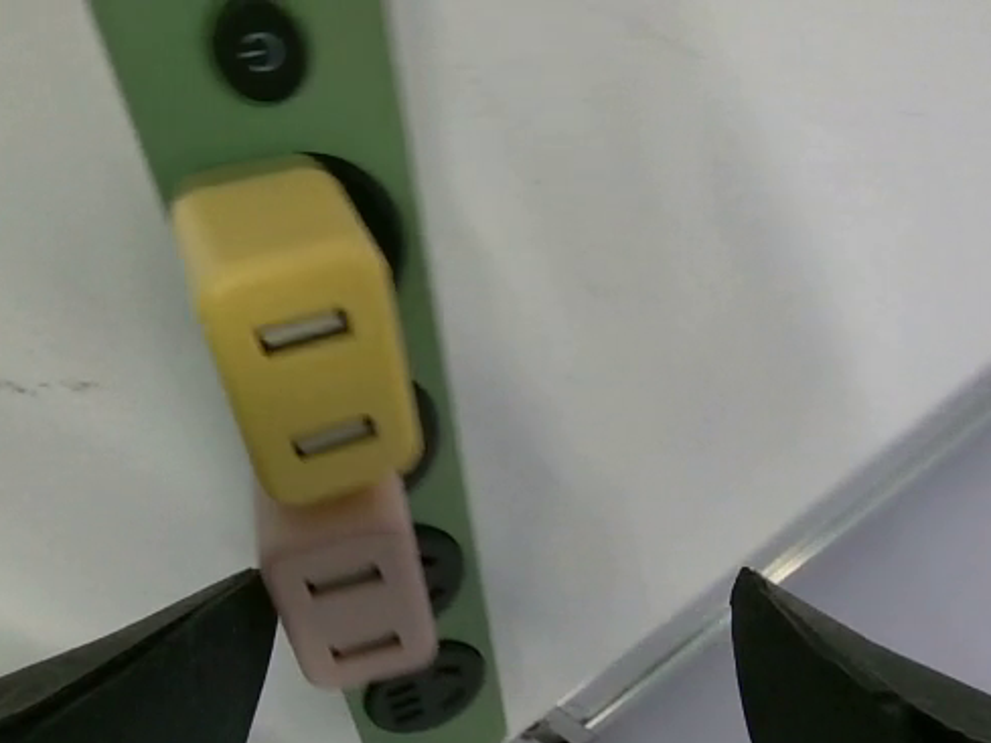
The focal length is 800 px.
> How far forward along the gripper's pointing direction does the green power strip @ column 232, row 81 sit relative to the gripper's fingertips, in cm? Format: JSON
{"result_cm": 5.2}
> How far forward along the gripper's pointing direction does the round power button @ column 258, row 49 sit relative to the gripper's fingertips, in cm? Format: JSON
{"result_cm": 5.5}
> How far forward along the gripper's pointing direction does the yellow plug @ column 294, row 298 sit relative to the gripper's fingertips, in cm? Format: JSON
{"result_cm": 0.5}
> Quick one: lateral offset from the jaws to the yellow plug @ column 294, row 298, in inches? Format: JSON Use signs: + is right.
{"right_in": -1.0}
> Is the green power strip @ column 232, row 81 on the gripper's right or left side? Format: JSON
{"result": "left"}
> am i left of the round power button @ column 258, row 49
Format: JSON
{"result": false}
